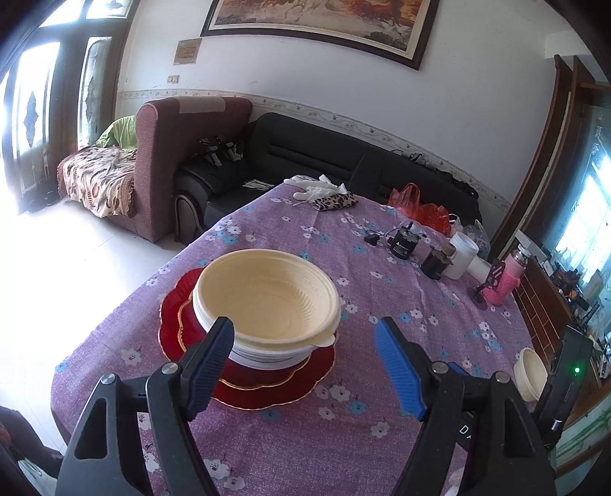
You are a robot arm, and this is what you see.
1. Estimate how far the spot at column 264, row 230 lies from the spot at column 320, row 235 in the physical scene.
around 0.133 metres
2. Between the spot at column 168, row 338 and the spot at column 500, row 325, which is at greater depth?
the spot at column 500, row 325
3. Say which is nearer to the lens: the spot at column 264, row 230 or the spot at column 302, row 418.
the spot at column 302, row 418
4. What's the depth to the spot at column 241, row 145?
around 1.489 metres
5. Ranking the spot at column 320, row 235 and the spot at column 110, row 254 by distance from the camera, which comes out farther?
the spot at column 110, row 254
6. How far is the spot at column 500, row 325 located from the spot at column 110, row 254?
around 1.958 metres
